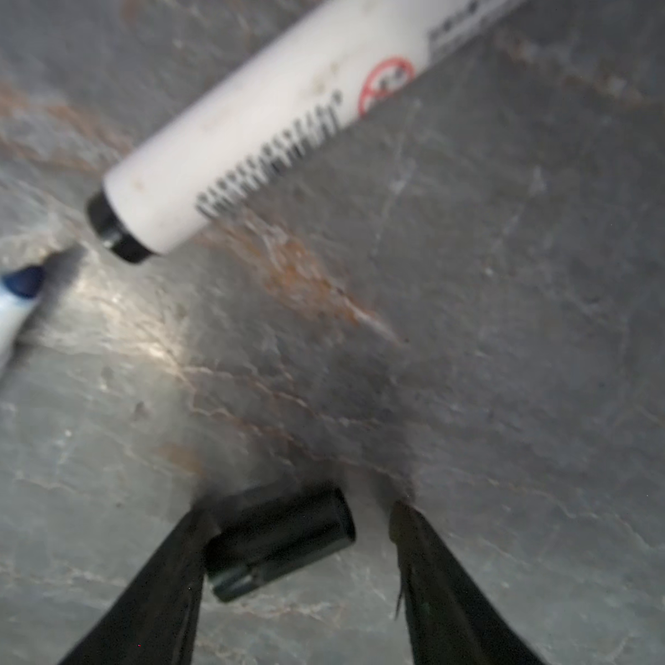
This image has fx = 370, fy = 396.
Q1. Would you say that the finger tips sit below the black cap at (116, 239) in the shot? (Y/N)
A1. Y.

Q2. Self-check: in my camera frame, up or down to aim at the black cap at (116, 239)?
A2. The gripper should go up.

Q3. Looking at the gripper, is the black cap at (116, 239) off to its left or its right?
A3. Left, as far as I can tell.

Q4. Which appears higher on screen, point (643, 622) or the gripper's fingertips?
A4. The gripper's fingertips are higher in the picture.

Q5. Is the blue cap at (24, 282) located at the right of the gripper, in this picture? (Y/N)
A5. N

